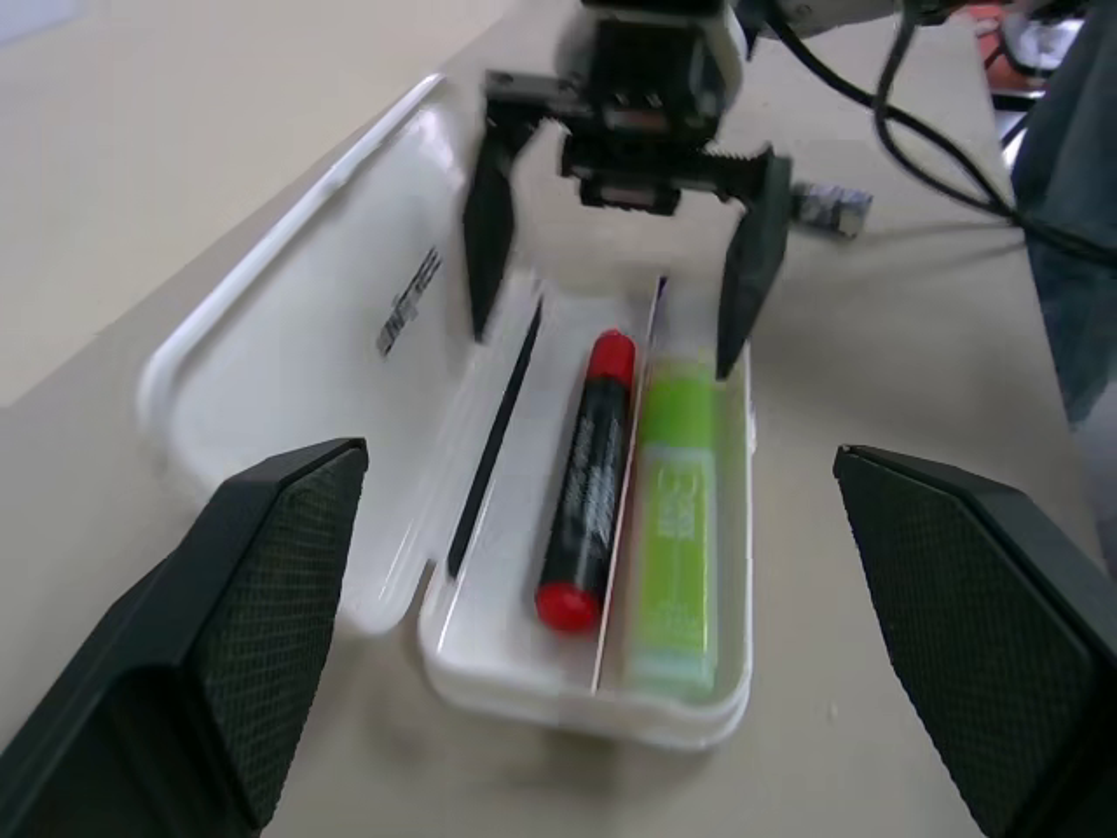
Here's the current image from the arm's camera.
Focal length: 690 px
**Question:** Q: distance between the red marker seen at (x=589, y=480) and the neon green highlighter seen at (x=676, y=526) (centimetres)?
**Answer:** 3.1 centimetres.

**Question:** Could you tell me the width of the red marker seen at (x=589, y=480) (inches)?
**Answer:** 0.8 inches.

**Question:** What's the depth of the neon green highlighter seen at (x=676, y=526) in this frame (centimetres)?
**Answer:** 21.0 centimetres.

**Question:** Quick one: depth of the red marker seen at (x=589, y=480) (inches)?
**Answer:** 8.6 inches.

